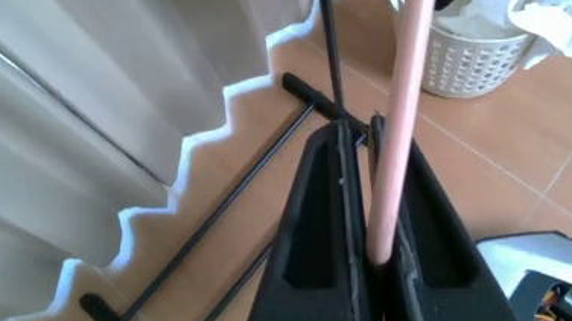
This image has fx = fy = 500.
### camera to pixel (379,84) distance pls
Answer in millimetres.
About 1360 mm.

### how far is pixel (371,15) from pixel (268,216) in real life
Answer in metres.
Looks like 0.675 m.

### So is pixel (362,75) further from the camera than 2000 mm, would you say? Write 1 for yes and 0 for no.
0

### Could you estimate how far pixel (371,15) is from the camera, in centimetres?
It's about 145.8 cm away.

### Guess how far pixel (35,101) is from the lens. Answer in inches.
33.9 in.

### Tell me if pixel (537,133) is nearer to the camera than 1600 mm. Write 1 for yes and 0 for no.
1

